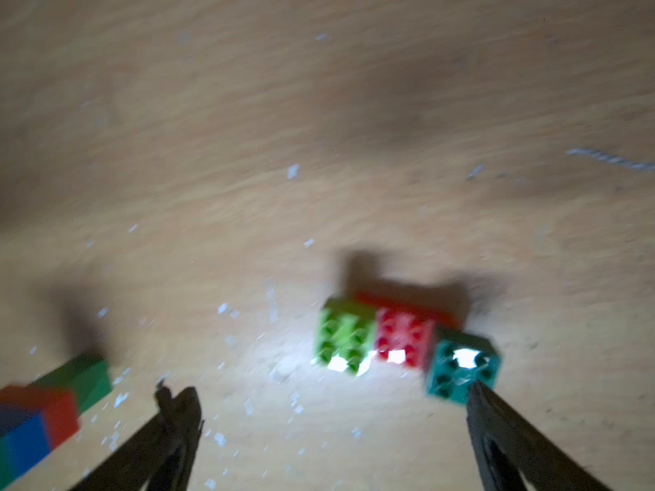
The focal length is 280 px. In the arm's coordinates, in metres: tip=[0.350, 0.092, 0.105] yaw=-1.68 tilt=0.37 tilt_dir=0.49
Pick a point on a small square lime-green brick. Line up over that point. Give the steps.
Small square lime-green brick: pixel (348, 319)
Going straight down, the gripper lands at: (350, 327)
Offset right in the image ≈ -0.001 m
Offset up in the image ≈ 0.004 m
Image right, in the arm's axes = (cos(yaw), sin(yaw)) = (cos(-1.68), sin(-1.68)) = (-0.109, -0.994)
Image up, in the arm's axes = (-sin(yaw), cos(yaw)) = (0.994, -0.109)
Move = offset right × image right + offset up × image up = -0.001 × (-0.109, -0.994) + 0.004 × (0.994, -0.109) = (0.004, 0.001) m
Goal = tip + move = (0.350, 0.092) + (0.004, 0.001) = (0.354, 0.093) m
Distance to move = √(0.004² + 0.001²) = 0.004 m
Lined up to begin with (within 0.02 m)? 0.004 < 0.02, so yes
